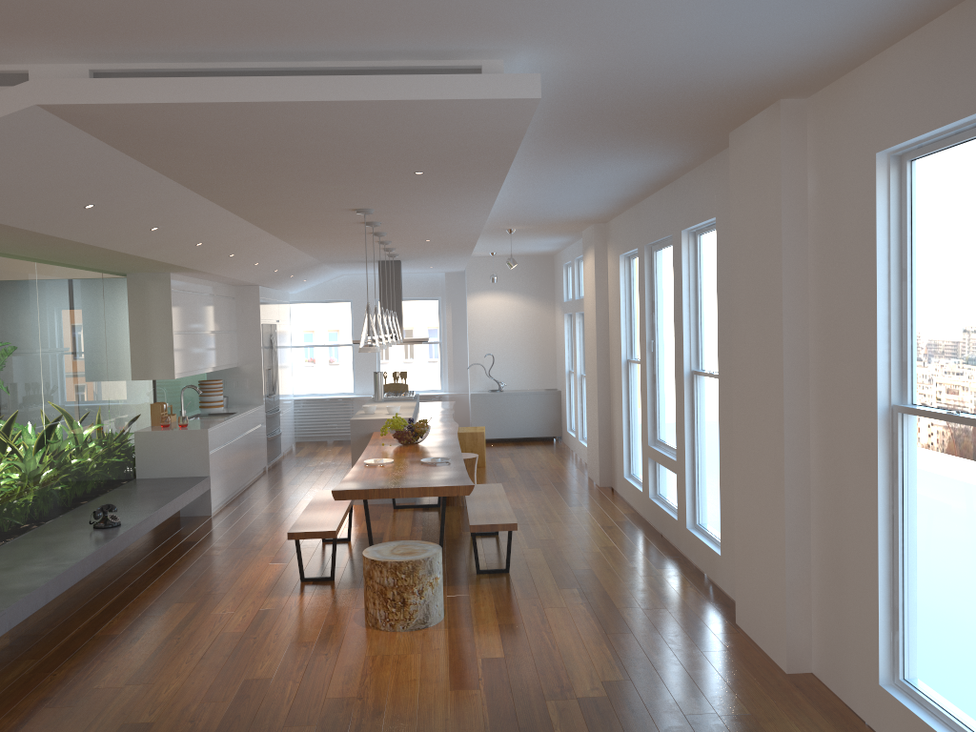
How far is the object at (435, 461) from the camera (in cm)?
623.8
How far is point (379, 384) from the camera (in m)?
10.012
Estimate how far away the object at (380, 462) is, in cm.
626.2
